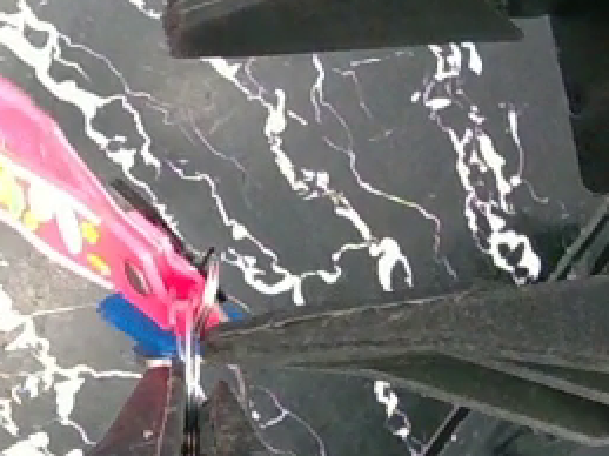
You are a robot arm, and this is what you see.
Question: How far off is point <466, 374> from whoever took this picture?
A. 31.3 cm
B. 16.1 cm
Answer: B

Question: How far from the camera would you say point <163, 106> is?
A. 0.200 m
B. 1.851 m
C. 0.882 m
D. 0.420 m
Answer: D

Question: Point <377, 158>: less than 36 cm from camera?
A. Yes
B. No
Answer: B

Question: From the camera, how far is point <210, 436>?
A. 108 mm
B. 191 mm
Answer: A

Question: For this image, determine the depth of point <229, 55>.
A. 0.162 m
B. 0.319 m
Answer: A

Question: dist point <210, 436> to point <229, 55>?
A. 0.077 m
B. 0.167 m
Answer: A

